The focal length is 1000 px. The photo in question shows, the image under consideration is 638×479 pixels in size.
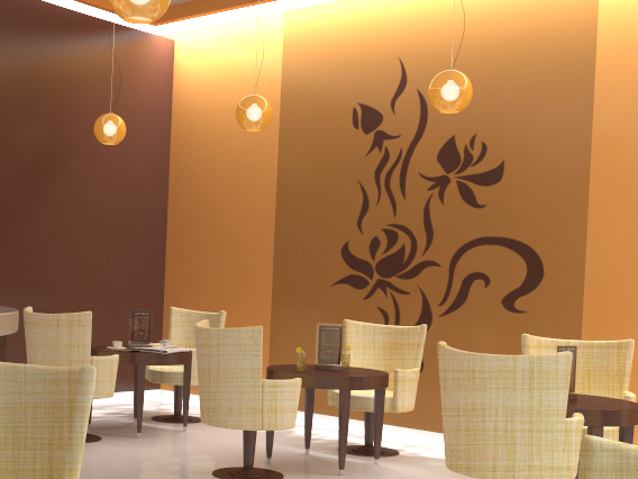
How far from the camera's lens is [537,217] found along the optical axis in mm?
7898

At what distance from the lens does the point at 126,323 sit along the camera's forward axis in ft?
33.0

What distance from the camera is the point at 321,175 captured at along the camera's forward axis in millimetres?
9255

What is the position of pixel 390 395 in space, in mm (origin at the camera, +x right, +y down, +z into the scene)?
(547, 1198, 7665)

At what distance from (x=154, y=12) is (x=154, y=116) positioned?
577 cm

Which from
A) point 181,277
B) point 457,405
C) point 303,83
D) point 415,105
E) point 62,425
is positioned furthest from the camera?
point 181,277

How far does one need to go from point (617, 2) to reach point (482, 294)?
2395 millimetres

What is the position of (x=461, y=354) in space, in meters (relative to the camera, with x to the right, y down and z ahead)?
(0.72, 0.58, 5.08)

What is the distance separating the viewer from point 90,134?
31.8 ft

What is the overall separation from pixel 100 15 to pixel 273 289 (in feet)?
10.7

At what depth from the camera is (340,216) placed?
9.09m

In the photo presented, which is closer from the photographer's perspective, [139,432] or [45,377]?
[45,377]

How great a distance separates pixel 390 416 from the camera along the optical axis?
8.62 metres

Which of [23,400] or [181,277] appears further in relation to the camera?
[181,277]

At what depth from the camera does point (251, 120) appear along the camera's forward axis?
7927mm

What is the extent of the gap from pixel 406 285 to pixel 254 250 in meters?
1.79

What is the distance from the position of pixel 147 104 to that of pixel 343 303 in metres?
3.08

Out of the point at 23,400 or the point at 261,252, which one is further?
the point at 261,252

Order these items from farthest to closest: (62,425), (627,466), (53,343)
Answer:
(53,343), (62,425), (627,466)

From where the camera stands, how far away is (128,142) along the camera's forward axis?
10.1m

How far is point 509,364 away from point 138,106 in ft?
20.6

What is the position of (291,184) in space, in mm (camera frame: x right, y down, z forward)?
(-264, -512, 9474)

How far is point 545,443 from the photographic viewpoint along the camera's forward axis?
16.3ft
